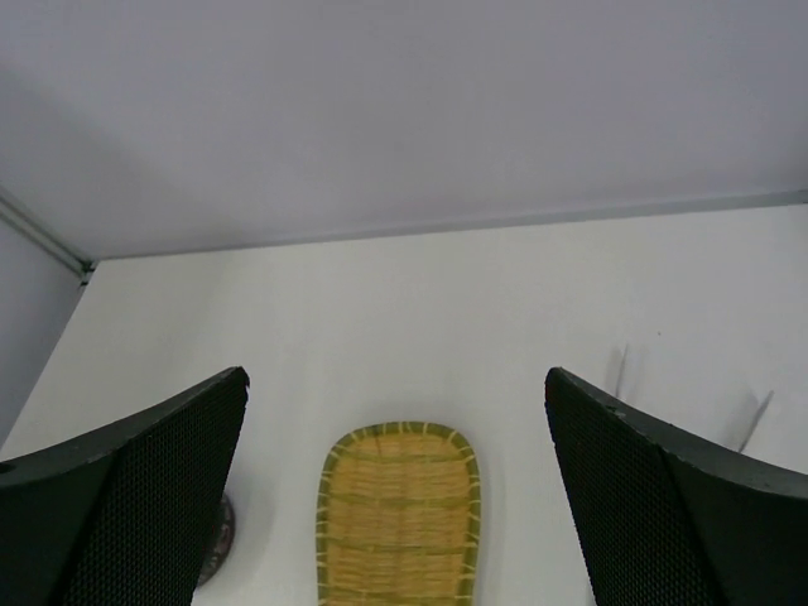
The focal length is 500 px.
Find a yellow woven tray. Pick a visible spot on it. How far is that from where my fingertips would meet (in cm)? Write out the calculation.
Where the fingertips would meet: at (391, 374), depth ~ 14.9 cm
Yellow woven tray: at (399, 485), depth ~ 52.4 cm
Ahead = object depth - fingertip depth = 52.4 - 14.9 = 37.5 cm
Right of the fingertips ~ -0.1 cm
Down from the fingertips ~ 16.9 cm
Straight-line distance = sqrt(ahead**2 + right**2 + down**2) = sqrt(37.5**2 + (-0.1)**2 + 16.9**2) = 41.1 cm
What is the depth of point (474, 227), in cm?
70.2
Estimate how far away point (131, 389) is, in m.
0.697
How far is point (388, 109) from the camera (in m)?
0.568
